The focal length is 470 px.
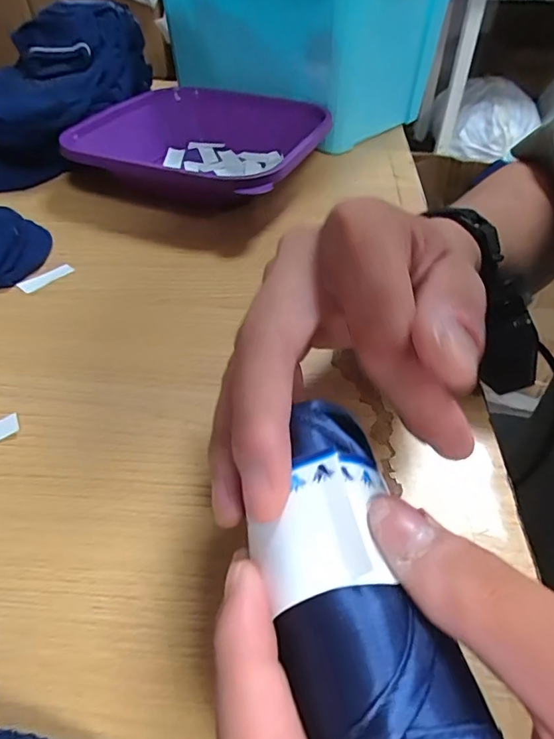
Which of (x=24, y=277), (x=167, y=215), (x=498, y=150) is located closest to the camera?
(x=24, y=277)

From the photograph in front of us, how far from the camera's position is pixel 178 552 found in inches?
7.04

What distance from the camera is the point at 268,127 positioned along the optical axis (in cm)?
43.4

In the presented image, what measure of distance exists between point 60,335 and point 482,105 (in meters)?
2.343

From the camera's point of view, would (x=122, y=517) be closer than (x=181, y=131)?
Yes

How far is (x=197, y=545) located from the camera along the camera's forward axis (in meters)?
0.181

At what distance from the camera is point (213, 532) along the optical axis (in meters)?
0.185

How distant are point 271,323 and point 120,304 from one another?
0.177 metres

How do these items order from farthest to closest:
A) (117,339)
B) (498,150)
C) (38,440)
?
1. (498,150)
2. (117,339)
3. (38,440)

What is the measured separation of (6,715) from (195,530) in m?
0.077

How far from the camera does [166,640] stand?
0.158 meters

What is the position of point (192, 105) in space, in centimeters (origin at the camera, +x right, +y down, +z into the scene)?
(-8.1, -25.4, 45.6)

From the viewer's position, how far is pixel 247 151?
0.440 m

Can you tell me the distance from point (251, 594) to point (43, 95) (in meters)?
0.422

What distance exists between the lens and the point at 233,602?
105 mm

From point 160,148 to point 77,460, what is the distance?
0.334 meters

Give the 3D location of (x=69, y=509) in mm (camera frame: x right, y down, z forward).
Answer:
(-83, 56, 190)

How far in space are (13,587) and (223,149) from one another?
1.321 feet

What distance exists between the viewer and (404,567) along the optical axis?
0.106 meters

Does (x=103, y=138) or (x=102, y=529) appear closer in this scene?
(x=102, y=529)

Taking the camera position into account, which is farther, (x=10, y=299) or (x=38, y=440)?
(x=10, y=299)

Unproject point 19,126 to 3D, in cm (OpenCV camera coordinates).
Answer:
(-19.8, -18.7, 36.4)

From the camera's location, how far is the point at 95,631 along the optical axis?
159 millimetres
